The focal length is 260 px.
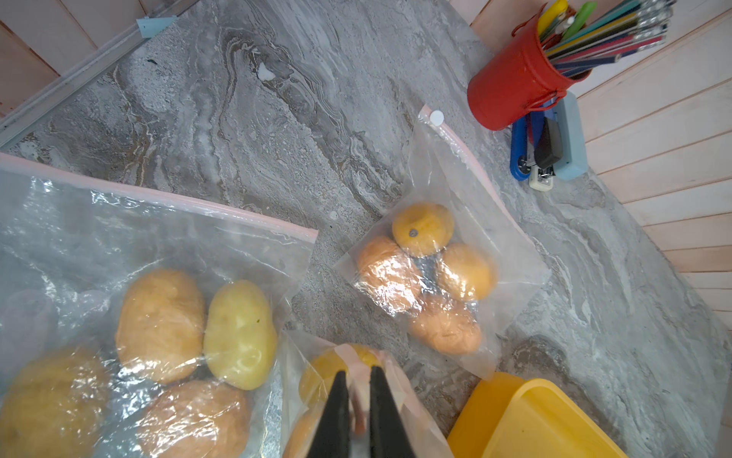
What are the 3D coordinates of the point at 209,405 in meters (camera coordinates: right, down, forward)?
(-0.125, 0.133, 0.213)

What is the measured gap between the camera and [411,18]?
0.379 m

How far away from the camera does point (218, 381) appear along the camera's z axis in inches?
8.86

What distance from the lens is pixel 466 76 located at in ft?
1.299

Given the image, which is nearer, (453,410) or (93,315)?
(93,315)

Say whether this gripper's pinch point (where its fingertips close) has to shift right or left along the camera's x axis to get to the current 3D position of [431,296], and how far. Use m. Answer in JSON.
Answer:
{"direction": "right", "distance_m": 0.074}

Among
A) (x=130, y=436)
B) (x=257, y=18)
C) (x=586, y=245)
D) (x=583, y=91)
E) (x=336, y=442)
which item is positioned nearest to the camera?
(x=336, y=442)

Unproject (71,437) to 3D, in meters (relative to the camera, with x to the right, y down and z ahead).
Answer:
(-0.207, 0.137, 0.183)

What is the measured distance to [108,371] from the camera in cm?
20.0

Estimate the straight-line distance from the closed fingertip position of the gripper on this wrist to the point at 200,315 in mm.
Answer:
195

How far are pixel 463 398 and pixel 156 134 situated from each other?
1.515 ft

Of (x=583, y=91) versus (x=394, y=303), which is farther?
(x=583, y=91)

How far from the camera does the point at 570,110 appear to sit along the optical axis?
0.375 m

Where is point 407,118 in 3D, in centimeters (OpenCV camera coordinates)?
(6.7, -15.0, 35.6)

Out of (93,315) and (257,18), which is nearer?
(93,315)

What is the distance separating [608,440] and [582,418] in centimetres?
5.0

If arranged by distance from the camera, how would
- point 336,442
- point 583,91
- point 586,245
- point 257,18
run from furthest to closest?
point 586,245 > point 583,91 > point 257,18 > point 336,442

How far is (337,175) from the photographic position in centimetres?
31.8

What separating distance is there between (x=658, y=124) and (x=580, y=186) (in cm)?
11.3

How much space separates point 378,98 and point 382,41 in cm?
8.2

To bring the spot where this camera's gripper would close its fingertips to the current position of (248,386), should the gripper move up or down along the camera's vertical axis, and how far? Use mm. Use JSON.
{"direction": "down", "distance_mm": 77}

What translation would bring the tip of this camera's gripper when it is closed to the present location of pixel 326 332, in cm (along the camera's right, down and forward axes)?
(-3.7, 5.5, 19.8)

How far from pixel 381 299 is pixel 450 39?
0.387 m

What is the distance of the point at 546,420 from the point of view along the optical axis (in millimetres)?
363

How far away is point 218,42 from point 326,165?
0.177 meters

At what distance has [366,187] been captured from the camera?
0.327 m

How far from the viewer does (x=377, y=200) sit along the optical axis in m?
0.329
